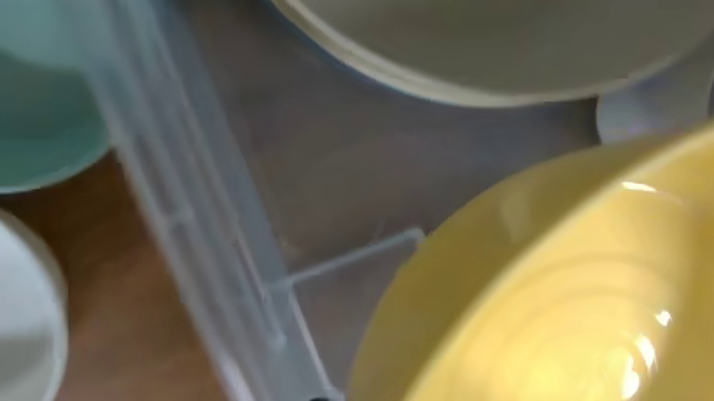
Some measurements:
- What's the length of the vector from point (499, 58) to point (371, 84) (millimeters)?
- Looks like 77 mm.
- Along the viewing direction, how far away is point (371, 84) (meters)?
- Estimated at 0.269 m.
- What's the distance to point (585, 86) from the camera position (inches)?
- Approximately 7.3 in.
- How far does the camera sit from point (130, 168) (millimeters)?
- Around 255 mm.
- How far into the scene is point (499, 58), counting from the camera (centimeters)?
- Looks like 20.6 cm.
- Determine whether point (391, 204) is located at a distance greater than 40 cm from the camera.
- no
